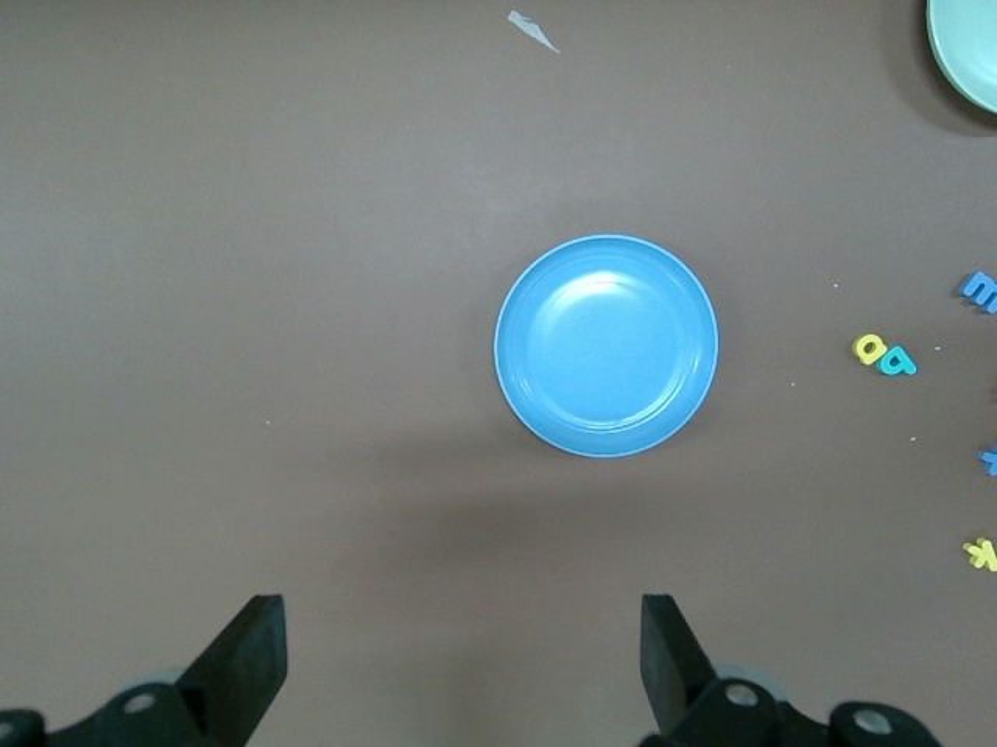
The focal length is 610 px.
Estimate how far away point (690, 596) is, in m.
0.587
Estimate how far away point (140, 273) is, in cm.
55.6
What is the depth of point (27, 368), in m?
0.570
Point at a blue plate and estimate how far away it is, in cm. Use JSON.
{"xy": [608, 343], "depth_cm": 54.9}
